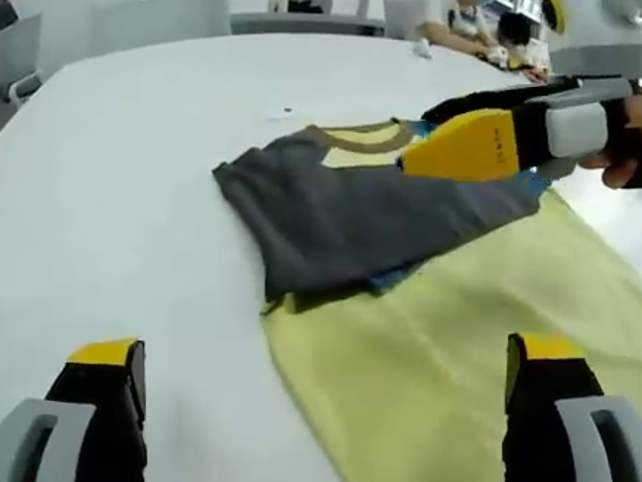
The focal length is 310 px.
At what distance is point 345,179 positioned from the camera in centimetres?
27.0

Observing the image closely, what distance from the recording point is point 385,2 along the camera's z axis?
4.276 feet

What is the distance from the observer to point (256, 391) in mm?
145

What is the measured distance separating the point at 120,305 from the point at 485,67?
47.56 inches

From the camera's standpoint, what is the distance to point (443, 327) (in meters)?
0.178

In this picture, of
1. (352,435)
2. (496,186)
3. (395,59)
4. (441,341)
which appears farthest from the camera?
(395,59)

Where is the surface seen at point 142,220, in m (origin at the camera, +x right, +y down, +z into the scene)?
(-0.139, -0.012, 0.215)

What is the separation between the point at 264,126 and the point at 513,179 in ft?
0.968

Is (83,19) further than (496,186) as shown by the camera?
Yes

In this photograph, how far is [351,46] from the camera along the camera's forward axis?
2.423 ft

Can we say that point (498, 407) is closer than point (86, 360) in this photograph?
No

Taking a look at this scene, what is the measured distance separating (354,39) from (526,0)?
340.9cm

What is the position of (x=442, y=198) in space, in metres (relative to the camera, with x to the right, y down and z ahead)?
(0.110, -0.036, 0.265)

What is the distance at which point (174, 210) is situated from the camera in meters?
0.227

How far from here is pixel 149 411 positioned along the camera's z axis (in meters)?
0.126

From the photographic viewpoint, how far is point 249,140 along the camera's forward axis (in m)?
0.310

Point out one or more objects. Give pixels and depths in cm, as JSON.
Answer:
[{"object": "white worktop", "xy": [92, 217], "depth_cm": 20.8}, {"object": "dark grey folded-over panel", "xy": [357, 224], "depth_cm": 22.6}]

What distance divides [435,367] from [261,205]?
0.532 feet
